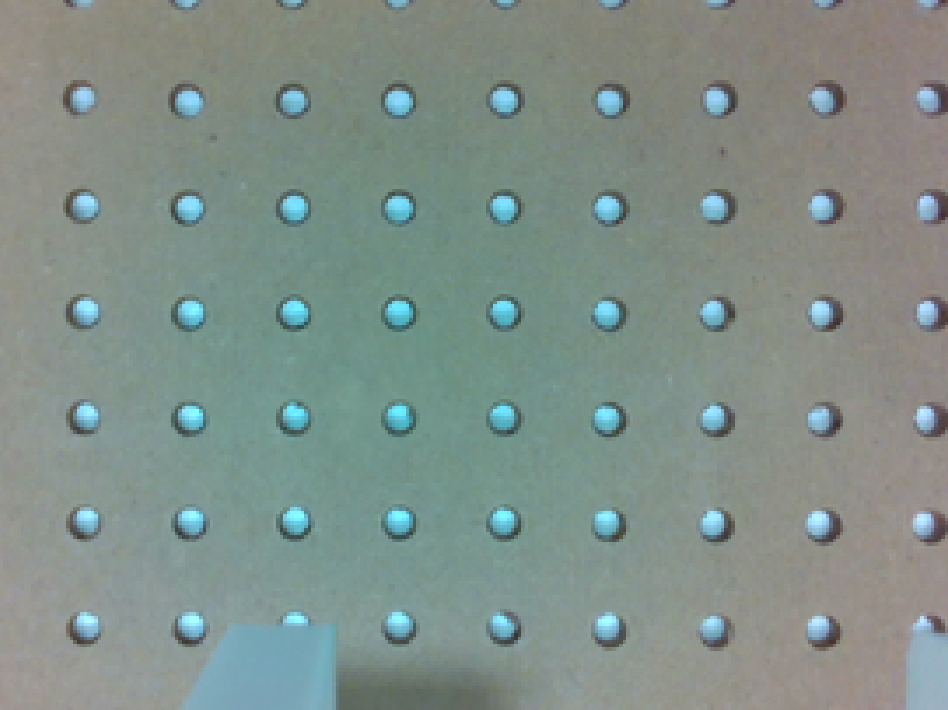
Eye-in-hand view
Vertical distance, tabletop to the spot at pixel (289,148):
0 cm
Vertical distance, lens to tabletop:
24 cm
